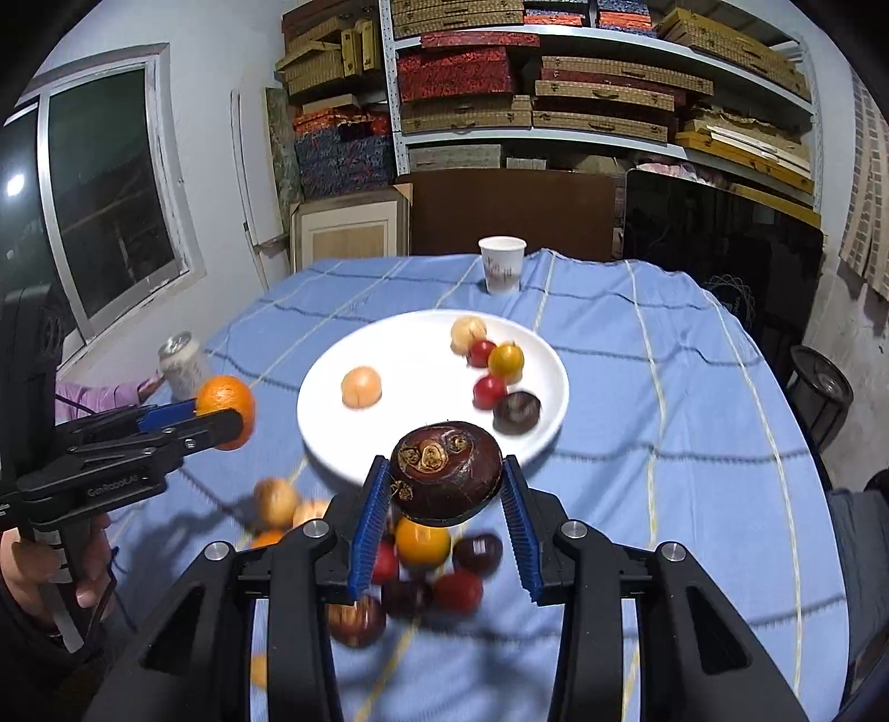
The Euclidean distance from the pale round fruit at (362, 384) to the dark brown fruit at (445, 467) measures 23 cm.
The width across the pale round fruit at (362, 384) works out to 4 cm.
The dark brown fruit at (445, 467) is roughly 4 cm across.
The range from the camera to the yellow-orange tomato at (424, 547) is 19 cm.
The paper cup at (501, 251) lies at a distance from the yellow-orange tomato at (424, 547) of about 42 cm.
